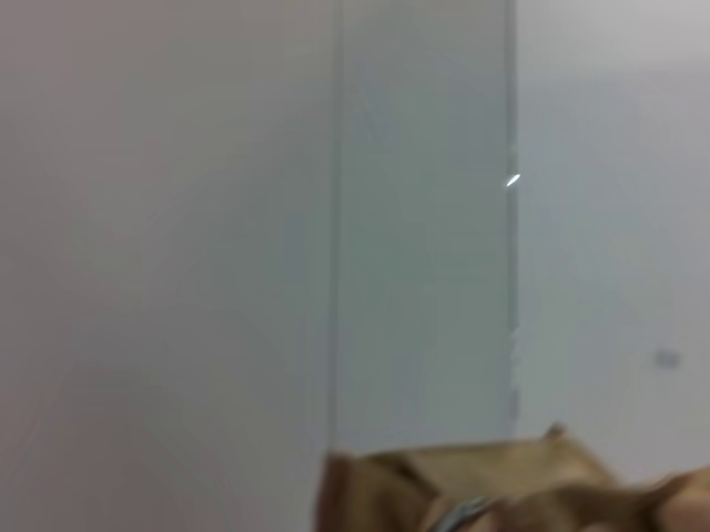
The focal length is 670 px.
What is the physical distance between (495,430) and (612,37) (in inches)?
22.16

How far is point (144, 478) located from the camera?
484 millimetres

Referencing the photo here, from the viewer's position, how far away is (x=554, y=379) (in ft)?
3.07

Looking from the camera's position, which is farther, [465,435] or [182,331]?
[465,435]

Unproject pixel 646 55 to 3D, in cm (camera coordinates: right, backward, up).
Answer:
(39.9, -91.2, 28.5)

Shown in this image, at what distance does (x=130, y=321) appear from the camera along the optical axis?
48.4cm

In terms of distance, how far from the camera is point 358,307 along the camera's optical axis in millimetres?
691

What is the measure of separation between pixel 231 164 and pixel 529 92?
0.59 meters

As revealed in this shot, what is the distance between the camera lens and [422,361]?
2.553ft

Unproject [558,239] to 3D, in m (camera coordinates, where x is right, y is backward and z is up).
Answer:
(0.296, -0.951, 0.041)

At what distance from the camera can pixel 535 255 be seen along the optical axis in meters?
0.97

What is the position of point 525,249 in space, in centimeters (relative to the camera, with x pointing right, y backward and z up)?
(25.6, -97.6, 2.7)

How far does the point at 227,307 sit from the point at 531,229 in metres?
0.56

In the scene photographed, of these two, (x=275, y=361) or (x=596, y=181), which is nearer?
(x=275, y=361)

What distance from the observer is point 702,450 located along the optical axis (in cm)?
82.7

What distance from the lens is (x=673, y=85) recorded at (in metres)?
0.89

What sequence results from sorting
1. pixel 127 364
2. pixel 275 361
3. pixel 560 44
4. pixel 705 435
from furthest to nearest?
pixel 560 44, pixel 705 435, pixel 275 361, pixel 127 364

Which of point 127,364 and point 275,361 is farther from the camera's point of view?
point 275,361

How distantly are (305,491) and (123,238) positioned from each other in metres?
0.28

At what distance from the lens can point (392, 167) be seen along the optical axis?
758 millimetres

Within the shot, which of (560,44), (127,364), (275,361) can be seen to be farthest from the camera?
(560,44)

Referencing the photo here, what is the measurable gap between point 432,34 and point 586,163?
0.28 m

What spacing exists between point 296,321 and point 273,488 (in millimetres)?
145
